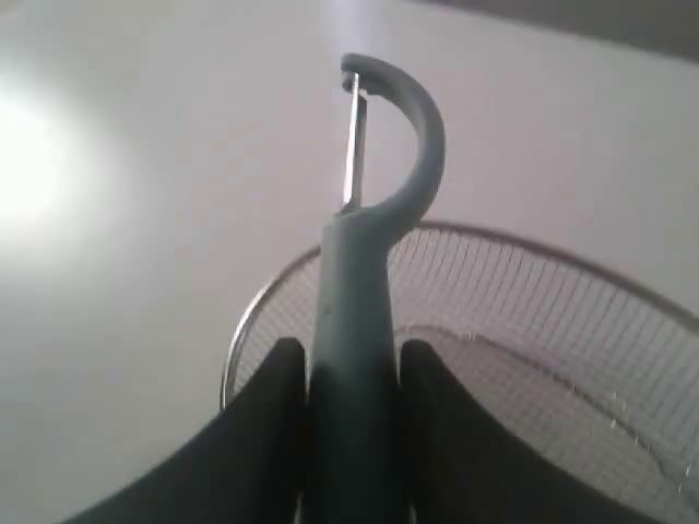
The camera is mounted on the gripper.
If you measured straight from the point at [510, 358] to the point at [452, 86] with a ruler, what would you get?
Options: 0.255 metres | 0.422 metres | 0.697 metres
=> 0.255 metres
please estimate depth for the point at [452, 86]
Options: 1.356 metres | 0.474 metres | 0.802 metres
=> 0.474 metres
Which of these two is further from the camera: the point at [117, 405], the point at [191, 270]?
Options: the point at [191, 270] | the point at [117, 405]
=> the point at [191, 270]
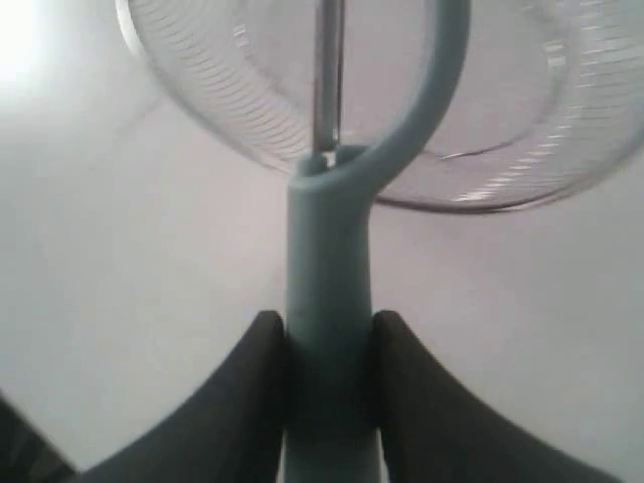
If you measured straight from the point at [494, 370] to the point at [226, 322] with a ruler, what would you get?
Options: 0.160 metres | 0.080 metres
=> 0.160 metres
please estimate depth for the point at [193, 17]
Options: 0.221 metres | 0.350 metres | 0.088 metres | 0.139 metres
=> 0.350 metres
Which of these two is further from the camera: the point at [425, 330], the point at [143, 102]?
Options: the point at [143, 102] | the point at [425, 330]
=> the point at [143, 102]
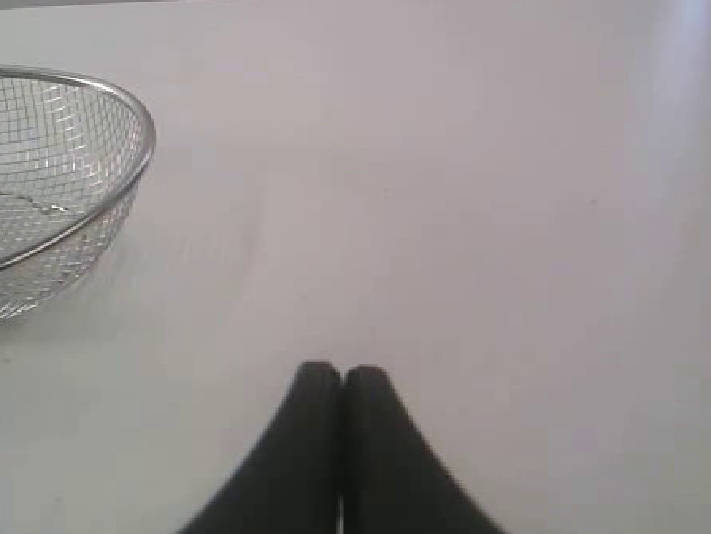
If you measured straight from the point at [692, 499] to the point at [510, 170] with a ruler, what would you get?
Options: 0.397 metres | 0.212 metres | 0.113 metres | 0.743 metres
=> 0.212 metres
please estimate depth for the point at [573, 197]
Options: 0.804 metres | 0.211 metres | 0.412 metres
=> 0.412 metres
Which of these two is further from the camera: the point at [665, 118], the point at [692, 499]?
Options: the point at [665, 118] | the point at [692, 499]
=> the point at [665, 118]
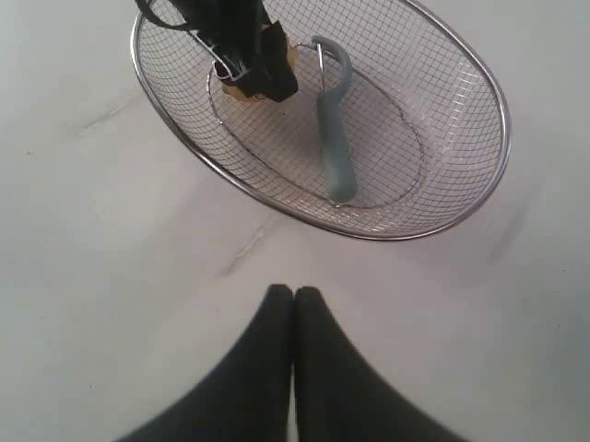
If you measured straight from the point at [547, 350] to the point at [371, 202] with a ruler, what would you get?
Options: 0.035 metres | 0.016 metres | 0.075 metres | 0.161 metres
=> 0.161 metres
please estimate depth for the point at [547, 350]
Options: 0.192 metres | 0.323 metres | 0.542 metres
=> 0.323 metres
